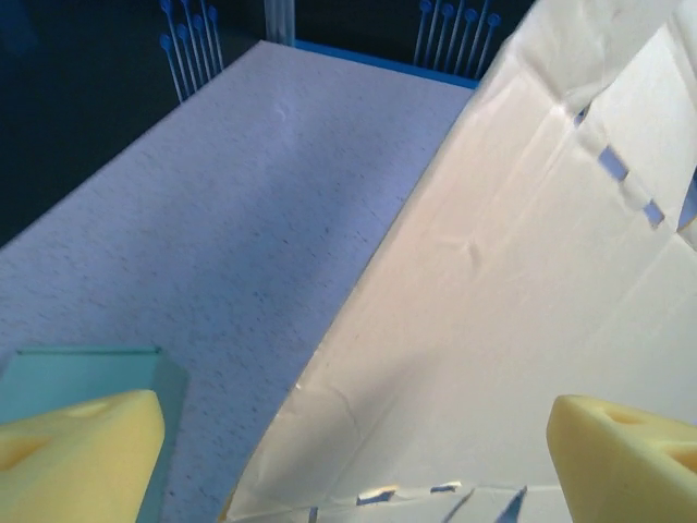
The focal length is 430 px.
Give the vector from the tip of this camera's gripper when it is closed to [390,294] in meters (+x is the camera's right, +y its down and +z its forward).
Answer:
(0.009, -0.026, 0.011)

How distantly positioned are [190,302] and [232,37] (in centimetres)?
48.7

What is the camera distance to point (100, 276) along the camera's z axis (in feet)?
1.310

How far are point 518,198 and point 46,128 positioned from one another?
0.478 meters

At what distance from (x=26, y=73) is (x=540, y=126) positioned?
0.468m

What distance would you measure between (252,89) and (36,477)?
656mm

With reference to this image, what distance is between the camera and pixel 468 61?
0.709 meters

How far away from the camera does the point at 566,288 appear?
0.144m

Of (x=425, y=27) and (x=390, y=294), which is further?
(x=425, y=27)

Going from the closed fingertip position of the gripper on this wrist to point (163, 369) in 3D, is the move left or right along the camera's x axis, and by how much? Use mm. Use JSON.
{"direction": "left", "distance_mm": 136}

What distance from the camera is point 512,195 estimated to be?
0.110 metres

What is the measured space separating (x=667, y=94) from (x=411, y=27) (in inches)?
26.13

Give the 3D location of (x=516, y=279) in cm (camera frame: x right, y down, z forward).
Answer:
(5.1, 0.6, 12.8)

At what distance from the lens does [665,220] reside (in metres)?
0.160

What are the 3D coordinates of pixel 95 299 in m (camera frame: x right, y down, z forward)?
(-0.230, 0.035, 0.383)

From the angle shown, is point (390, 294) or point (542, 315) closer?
point (390, 294)

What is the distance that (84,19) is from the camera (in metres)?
0.425

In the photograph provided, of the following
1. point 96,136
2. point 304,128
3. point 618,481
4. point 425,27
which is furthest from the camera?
point 425,27

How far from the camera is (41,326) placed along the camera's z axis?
1.186ft

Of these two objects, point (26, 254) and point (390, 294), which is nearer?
point (390, 294)

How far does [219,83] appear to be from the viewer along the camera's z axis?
2.117ft

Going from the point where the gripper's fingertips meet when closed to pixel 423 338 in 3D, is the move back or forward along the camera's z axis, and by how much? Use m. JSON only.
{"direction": "forward", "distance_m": 0.025}

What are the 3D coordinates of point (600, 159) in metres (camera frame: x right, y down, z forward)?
(0.073, -0.029, 0.122)

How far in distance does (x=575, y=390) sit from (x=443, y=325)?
0.100m

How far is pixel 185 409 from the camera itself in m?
0.325

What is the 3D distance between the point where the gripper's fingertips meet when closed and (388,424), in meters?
0.039

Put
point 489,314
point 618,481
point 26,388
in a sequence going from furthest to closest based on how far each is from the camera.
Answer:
1. point 26,388
2. point 489,314
3. point 618,481
